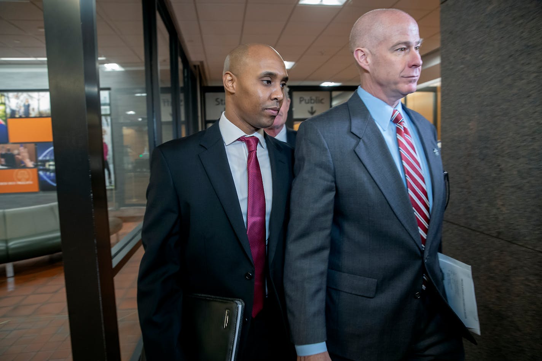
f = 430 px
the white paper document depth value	1141 millimetres
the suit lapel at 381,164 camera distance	1104 millimetres
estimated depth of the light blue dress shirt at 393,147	1178 millimetres
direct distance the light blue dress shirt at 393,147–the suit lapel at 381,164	103 millimetres
